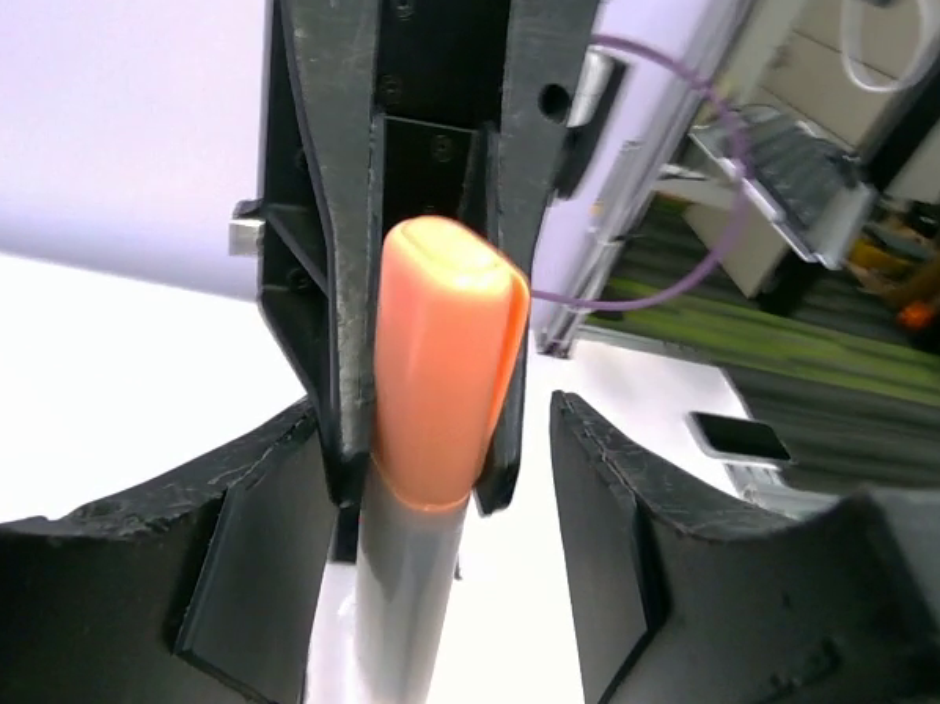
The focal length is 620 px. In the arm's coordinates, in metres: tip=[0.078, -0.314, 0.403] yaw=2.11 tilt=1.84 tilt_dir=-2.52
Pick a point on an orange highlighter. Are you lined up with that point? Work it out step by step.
Orange highlighter: pixel (456, 302)
Spot straight below the gripper: (446, 401)
Gap right in the picture ≈ -0.012 m
Gap up in the picture ≈ -0.045 m, ignoring height (the point only appears above the landing spot because of the viewpoint)
Picture right, in the arm's axes = (cos(yaw), sin(yaw)) = (cos(2.11), sin(2.11)) = (-0.513, 0.858)
Picture up, in the arm's axes = (-sin(yaw), cos(yaw)) = (-0.858, -0.513)
Move = gap right × picture right + gap up × picture up = -0.012 × (-0.513, 0.858) + (-0.045) × (-0.858, -0.513) = (0.045, 0.013) m
Target = tip + move = (0.078, -0.314) + (0.045, 0.013) = (0.123, -0.301) m
Distance to move = √(0.045² + 0.013²) = 0.047 m
Lined up (within 0.02 m)? 0.047 ≥ 0.02, so no
